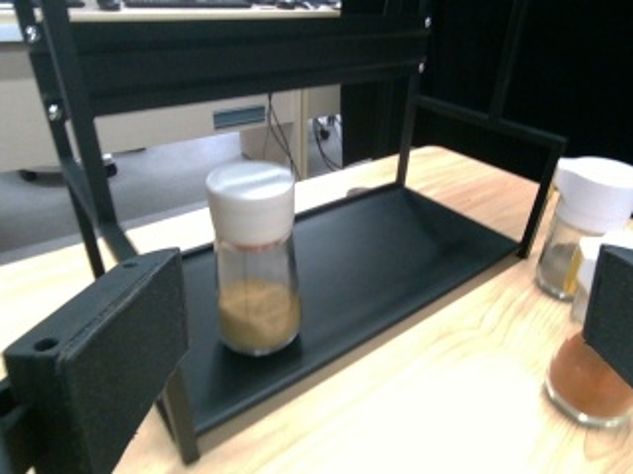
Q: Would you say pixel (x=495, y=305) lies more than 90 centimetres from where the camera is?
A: No
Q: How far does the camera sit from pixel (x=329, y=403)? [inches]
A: About 12.3 inches from the camera.
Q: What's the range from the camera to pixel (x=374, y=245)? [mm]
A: Roughly 467 millimetres from the viewpoint.
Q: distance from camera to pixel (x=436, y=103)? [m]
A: It's about 0.510 metres away.
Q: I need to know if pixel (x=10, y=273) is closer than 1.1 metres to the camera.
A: Yes
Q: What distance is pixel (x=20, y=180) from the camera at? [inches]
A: It's 83.5 inches away.
